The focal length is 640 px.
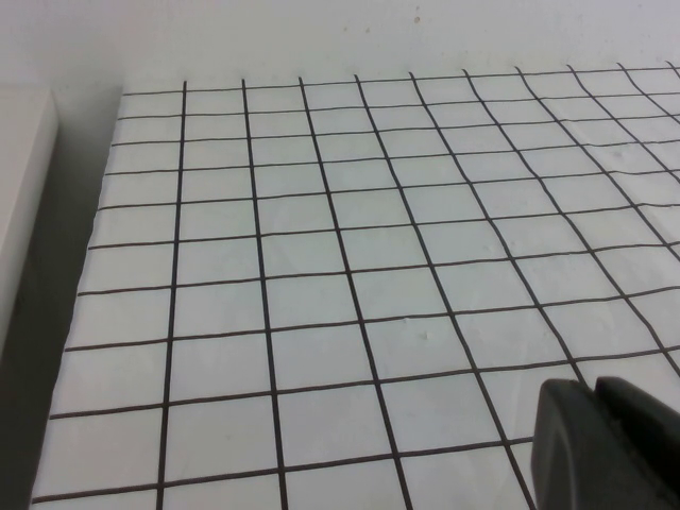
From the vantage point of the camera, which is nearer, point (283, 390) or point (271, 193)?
point (283, 390)

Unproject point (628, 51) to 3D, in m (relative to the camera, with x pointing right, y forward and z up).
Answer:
(0.298, 0.660, 0.217)

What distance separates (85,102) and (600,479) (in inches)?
24.63

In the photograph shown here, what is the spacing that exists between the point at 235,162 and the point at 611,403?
1.428ft

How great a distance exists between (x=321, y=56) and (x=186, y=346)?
0.362 m

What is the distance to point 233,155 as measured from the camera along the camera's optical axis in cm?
51.1

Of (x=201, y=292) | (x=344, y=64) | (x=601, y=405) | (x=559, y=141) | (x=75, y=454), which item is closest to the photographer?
(x=601, y=405)

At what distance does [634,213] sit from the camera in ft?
1.544

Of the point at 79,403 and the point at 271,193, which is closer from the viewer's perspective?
the point at 79,403

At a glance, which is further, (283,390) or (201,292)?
(201,292)

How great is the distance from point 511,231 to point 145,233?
25.0cm

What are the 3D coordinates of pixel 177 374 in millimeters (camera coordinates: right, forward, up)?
(-83, 340, -59)

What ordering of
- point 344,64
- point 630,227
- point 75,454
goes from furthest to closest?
1. point 344,64
2. point 630,227
3. point 75,454

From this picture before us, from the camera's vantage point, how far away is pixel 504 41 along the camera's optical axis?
0.633 metres

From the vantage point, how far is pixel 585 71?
0.654 metres

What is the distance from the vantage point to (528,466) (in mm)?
304

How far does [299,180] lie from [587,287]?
0.217m

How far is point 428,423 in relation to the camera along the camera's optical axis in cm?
32.1

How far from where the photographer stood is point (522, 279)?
0.406m

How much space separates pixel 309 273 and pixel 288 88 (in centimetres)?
26.6

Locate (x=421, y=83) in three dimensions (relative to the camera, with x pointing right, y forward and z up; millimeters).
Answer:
(83, 623, 175)

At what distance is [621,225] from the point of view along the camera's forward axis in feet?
1.495

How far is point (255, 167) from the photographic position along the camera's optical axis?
19.67 inches
